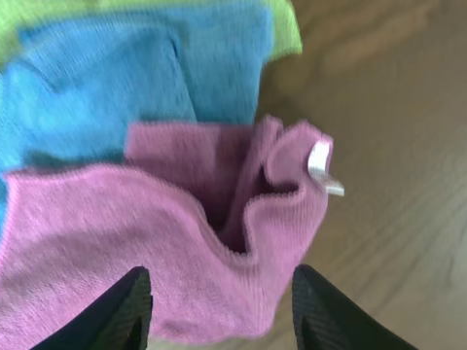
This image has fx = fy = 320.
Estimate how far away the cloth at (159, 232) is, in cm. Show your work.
Physical span ≈ 18.4 cm
Opposite edges: (2, 237), (316, 228)
Span in the image = √((316 − 2)² + (237 − 228)²) = 314 px
Distance = focal length × physical span / span in the image = 320 × 18.4 / 314 = 18.8 cm
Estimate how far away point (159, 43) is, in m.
0.169
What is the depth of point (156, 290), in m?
0.168
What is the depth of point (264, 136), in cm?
18.0
